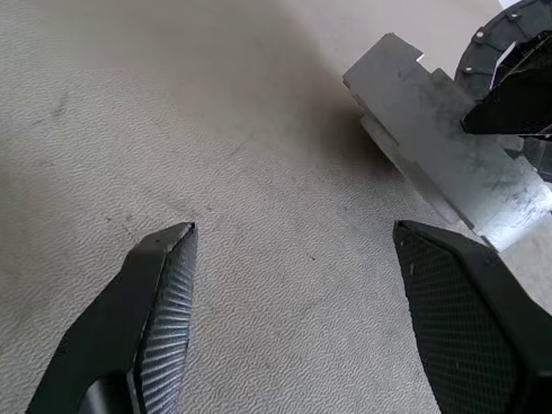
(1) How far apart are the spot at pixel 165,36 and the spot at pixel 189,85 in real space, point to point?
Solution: 2.3 centimeters
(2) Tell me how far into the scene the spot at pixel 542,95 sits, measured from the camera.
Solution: 14.4 centimeters
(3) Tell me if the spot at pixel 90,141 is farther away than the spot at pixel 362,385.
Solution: No
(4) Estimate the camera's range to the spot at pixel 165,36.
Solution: 16.7 centimeters
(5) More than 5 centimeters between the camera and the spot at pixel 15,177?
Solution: Yes
